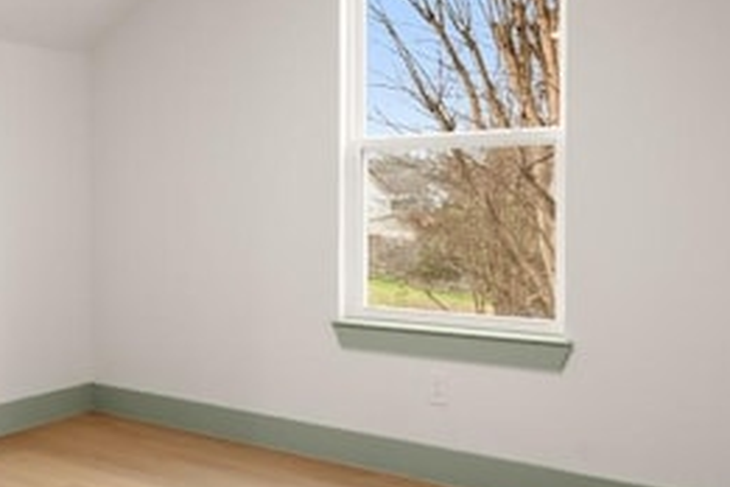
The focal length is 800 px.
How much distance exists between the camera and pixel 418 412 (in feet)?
11.6

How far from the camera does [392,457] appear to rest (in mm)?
3582

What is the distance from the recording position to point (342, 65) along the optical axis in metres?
3.59

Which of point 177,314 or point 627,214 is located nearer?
point 627,214

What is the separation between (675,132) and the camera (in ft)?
10.1

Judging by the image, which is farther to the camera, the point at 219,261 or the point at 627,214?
the point at 219,261

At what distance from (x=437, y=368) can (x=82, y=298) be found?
1996 mm

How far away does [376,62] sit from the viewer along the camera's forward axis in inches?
144

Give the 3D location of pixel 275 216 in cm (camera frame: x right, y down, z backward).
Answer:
(-44, -13, -378)

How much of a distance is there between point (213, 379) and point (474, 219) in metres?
1.48

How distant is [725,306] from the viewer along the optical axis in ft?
10.1

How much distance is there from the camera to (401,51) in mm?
3610

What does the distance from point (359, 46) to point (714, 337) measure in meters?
1.77

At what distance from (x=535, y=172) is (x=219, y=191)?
4.74 ft

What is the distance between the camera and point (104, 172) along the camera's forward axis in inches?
167

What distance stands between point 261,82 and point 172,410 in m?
1.72

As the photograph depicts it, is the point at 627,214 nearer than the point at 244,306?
Yes

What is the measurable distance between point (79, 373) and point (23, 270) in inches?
28.0

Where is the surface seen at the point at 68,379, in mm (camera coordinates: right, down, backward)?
(-1621, 745, -4216)

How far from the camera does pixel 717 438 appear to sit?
310 centimetres

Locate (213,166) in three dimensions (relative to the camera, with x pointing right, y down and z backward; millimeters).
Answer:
(-759, -381, -3906)
